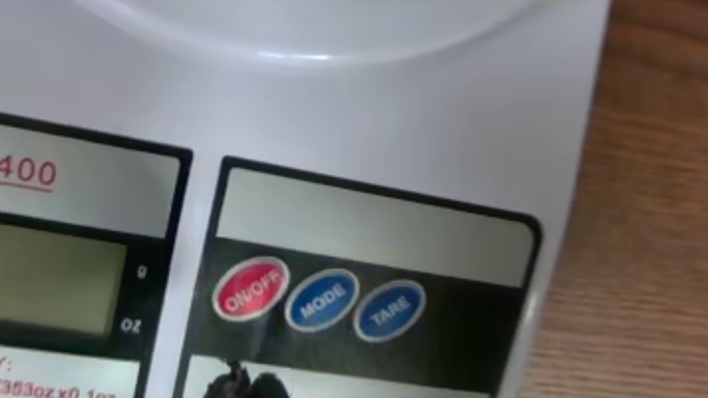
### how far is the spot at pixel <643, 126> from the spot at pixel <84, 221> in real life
Roughly 13.8 cm.

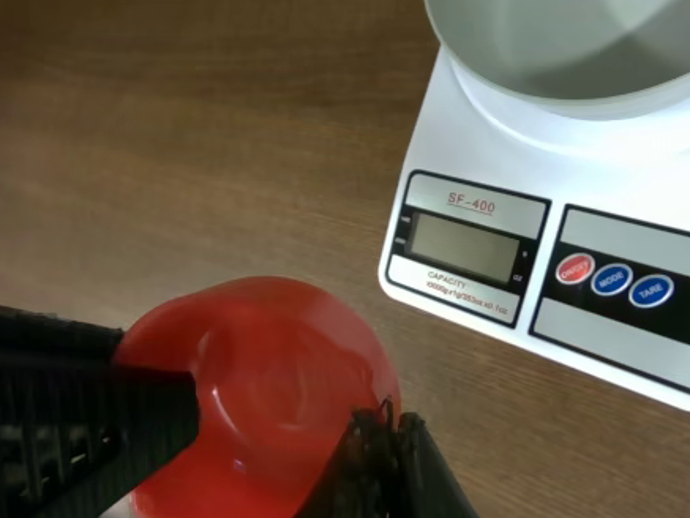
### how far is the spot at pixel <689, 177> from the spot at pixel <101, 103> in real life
Roughly 43.1 cm.

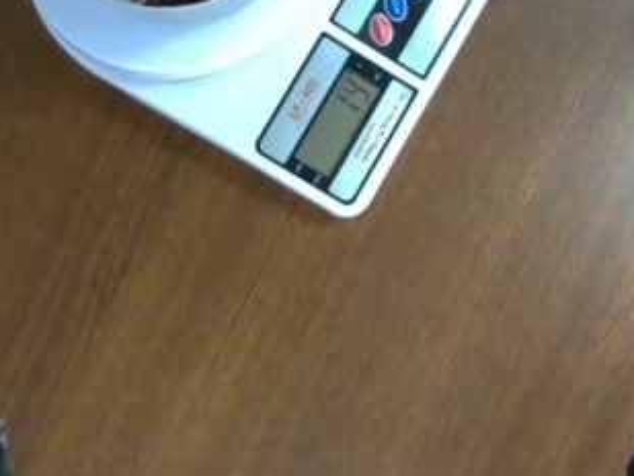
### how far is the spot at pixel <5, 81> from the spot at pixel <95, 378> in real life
Roughly 16.2 cm.

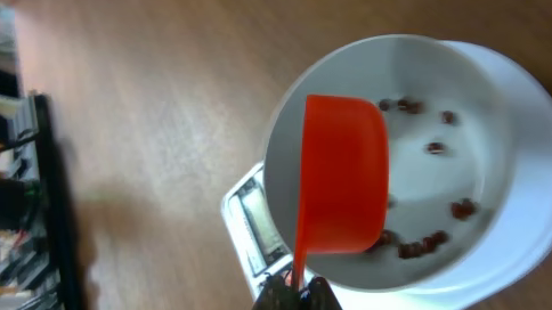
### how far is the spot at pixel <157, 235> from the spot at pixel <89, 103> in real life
Roughly 24.7 cm.

